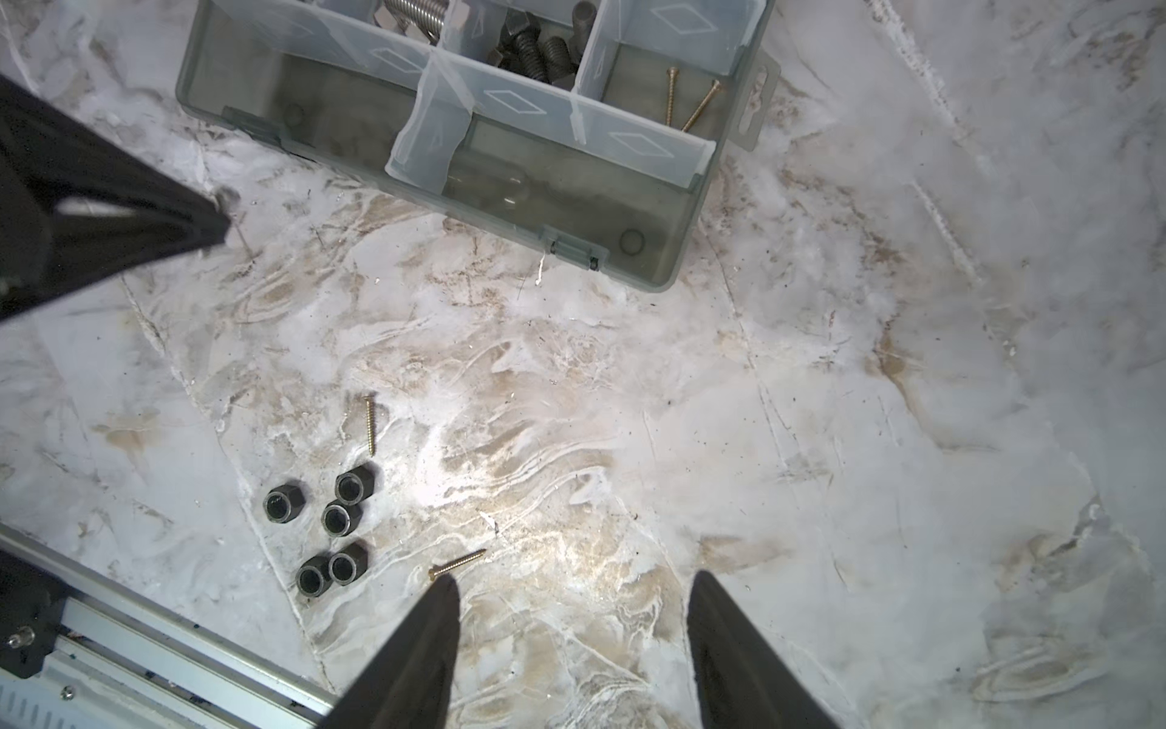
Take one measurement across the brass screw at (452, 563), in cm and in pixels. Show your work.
Actual size ~ 4.0 cm
Edges: (429, 575), (484, 548)
Size in the image = sqrt((484 - 429)**2 + (575 - 548)**2) = 61 px
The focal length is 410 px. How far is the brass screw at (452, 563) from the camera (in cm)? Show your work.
Depth = focal length * actual size / size in the image = 410 * 4.0 / 61 = 26.9 cm
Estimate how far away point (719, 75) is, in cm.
24.0
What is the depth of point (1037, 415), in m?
0.23
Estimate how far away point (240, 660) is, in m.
0.29
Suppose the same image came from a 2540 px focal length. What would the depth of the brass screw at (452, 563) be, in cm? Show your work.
Depth = focal length * actual size / size in the image = 2540 * 4.0 / 61 = 166.6 cm
